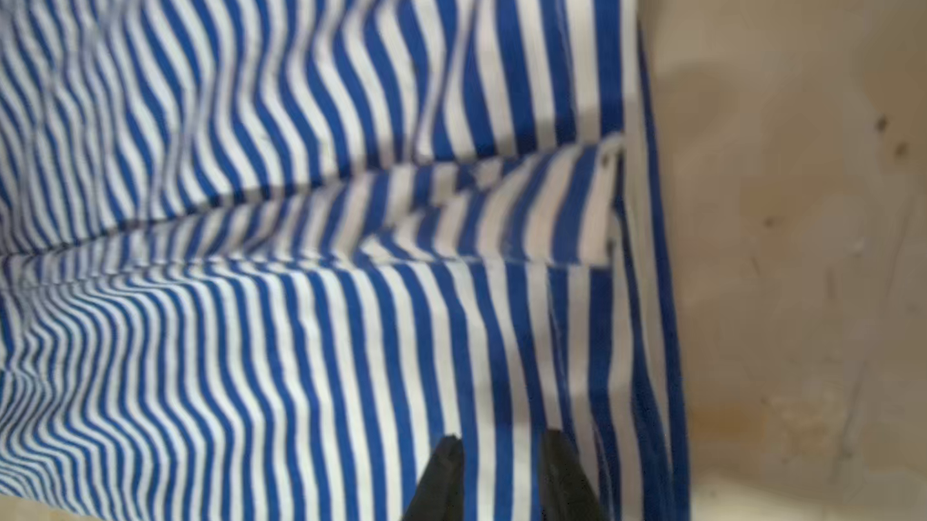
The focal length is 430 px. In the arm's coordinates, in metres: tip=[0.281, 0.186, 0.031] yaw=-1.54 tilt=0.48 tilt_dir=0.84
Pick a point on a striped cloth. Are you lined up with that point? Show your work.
Striped cloth: pixel (266, 192)
Spot straight below the gripper: (513, 434)
Offset right in the picture ≈ -0.068 m
Offset up in the picture ≈ 0.054 m
Picture right, in the arm's axes = (cos(yaw), sin(yaw)) = (cos(-1.54), sin(-1.54)) = (0.031, -1.000)
Picture up, in the arm's axes = (-sin(yaw), cos(yaw)) = (1.000, 0.031)
Move = offset right × picture right + offset up × picture up = -0.068 × (0.031, -1.000) + 0.054 × (1.000, 0.031) = (0.052, 0.070) m
Goal = tip + move = (0.281, 0.186) + (0.052, 0.070) = (0.333, 0.256) m
Length of the move = √(0.052² + 0.070²) = 0.087 m
Lined up (within 0.02 m)? 0.087 ≥ 0.02, so no
